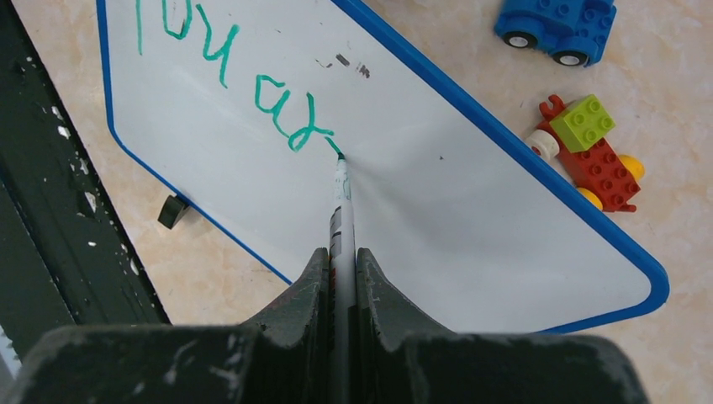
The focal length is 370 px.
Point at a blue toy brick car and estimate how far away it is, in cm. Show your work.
Position in the image: (562, 27)
Edges: (496, 33), (609, 33)
Size in pixels = 609 − 496 = 113 px
True size ≈ 9.6 cm
Distance from the camera = focal length × true size ÷ size in pixels = 370 × 9.6 ÷ 113 = 31.4 cm
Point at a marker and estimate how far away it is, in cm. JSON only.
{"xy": [342, 250], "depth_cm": 12.7}
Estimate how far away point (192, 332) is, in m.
0.03
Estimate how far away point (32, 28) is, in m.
0.30
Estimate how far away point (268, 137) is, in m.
0.20
